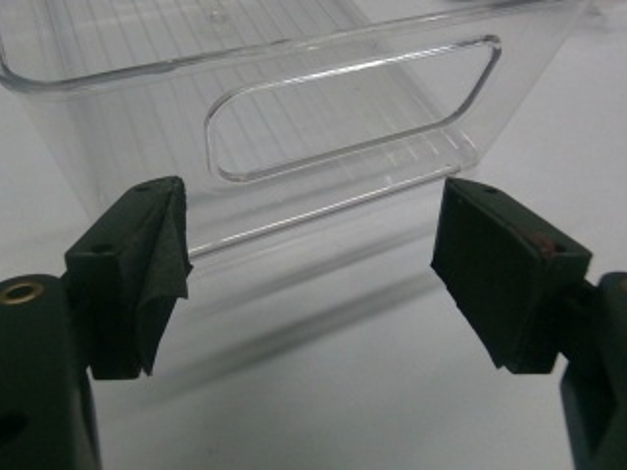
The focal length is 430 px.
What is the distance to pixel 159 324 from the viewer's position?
0.295 feet

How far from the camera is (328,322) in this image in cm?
14.3

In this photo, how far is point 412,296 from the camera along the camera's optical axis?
0.15m

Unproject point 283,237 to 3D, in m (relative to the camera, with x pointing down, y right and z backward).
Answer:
(0.001, -0.011, -0.157)

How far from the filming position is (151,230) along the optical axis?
8.3 centimetres

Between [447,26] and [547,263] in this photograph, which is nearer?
[547,263]

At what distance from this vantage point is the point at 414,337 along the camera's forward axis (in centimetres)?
14.5

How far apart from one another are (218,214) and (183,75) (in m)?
0.08

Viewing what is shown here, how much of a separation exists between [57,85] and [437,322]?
5.10 inches

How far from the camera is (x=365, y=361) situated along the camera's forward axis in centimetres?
13.8

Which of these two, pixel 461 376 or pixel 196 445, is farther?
pixel 461 376

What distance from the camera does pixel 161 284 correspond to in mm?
89

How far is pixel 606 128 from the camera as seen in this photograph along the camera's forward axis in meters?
0.22

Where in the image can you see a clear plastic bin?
(347, 128)

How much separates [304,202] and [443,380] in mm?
80

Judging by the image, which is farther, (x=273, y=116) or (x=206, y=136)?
(x=273, y=116)

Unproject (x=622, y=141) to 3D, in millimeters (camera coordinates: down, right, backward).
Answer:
(-45, 149, -212)

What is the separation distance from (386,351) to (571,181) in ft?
0.40
